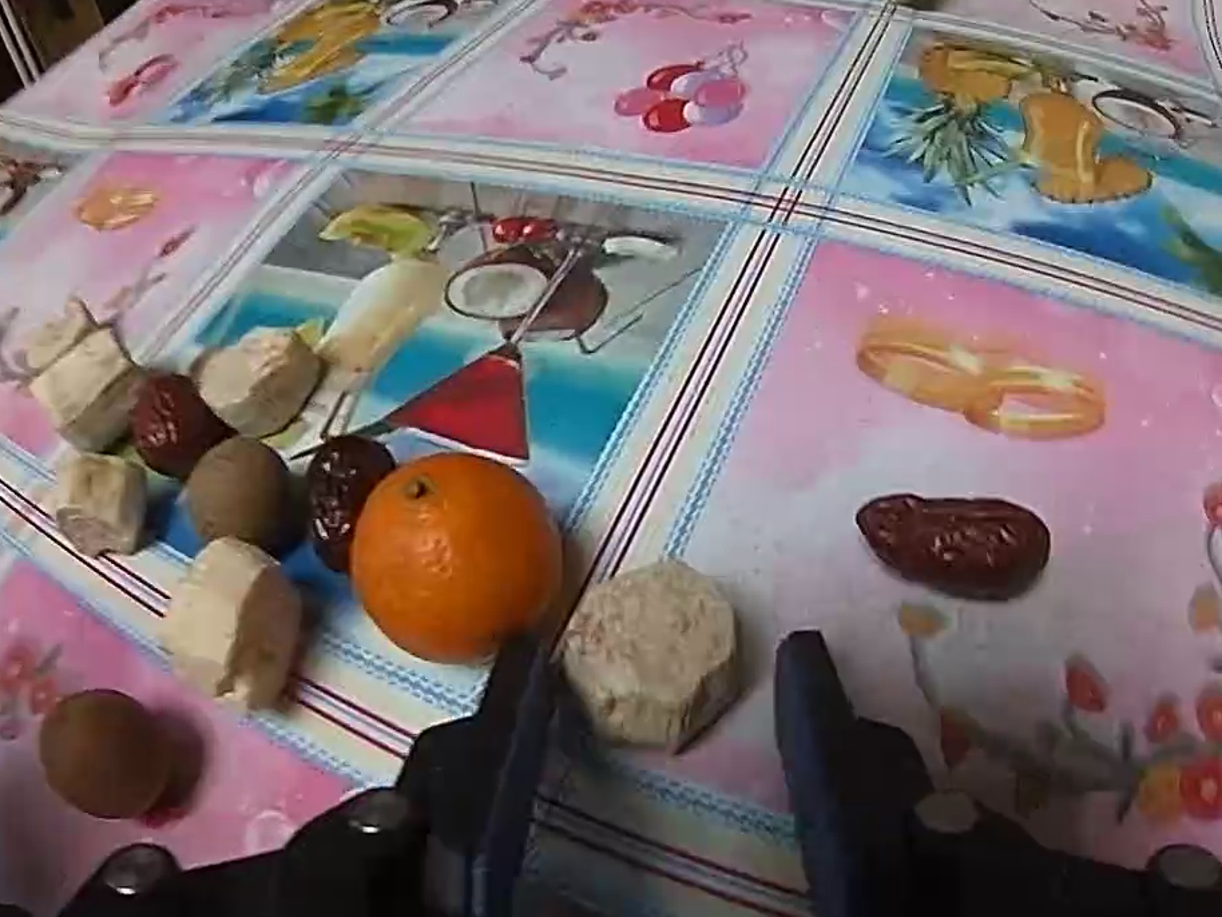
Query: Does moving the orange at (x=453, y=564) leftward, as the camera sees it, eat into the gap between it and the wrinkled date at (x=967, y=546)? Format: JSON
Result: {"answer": "no"}
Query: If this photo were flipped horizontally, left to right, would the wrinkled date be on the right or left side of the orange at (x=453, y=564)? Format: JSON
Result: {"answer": "left"}
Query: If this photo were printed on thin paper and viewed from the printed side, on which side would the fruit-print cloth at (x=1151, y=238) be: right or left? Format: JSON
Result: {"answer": "right"}
